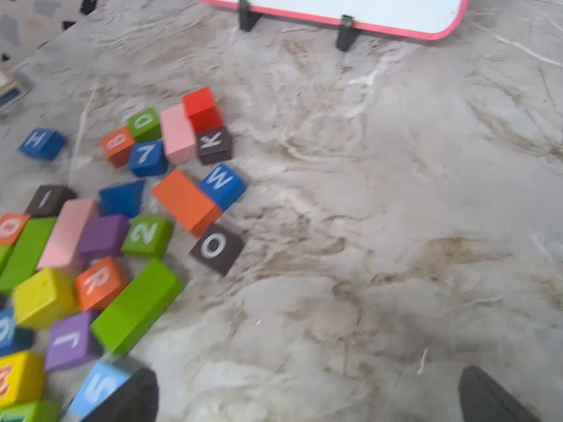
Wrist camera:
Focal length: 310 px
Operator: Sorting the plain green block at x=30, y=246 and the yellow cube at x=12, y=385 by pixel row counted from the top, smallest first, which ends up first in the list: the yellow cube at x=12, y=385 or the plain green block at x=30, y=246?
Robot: the plain green block
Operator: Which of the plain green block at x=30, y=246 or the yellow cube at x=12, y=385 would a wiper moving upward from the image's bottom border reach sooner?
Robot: the yellow cube
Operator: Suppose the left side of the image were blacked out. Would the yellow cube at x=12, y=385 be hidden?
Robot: yes
